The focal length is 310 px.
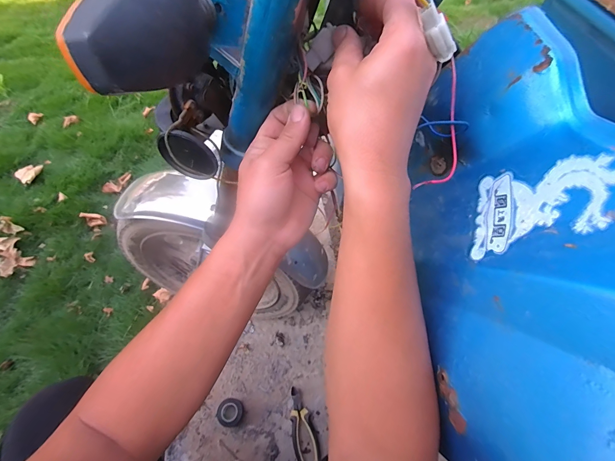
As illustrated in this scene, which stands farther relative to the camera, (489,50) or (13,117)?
(13,117)

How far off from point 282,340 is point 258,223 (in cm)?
65.0

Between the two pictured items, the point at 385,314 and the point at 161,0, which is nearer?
the point at 161,0

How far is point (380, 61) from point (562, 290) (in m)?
0.171

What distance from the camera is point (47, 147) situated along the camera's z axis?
1.341 m

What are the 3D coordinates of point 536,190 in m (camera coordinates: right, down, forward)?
(0.162, -0.029, 0.226)

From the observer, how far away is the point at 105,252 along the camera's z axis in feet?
3.555

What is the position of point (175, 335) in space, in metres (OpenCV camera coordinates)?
(-0.111, 0.088, 0.260)

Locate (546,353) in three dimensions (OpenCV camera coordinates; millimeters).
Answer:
(138, 71, 185)

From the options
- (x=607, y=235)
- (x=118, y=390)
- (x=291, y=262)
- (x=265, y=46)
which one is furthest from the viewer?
(x=291, y=262)

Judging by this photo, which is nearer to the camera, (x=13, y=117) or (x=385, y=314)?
(x=385, y=314)

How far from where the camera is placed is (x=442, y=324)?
9.98 inches

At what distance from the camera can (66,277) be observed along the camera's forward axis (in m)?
1.034

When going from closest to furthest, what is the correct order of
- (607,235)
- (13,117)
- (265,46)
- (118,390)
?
(607,235) → (265,46) → (118,390) → (13,117)

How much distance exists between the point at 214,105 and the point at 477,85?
0.759 ft

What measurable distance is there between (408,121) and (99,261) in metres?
1.181

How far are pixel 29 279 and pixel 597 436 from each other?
1.425 m

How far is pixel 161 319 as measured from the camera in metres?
0.271

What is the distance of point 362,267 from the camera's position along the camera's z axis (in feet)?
0.745

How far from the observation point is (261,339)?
83.1 centimetres

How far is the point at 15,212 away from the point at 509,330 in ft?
5.298

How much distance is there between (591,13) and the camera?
0.543 meters

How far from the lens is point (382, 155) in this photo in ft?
0.669
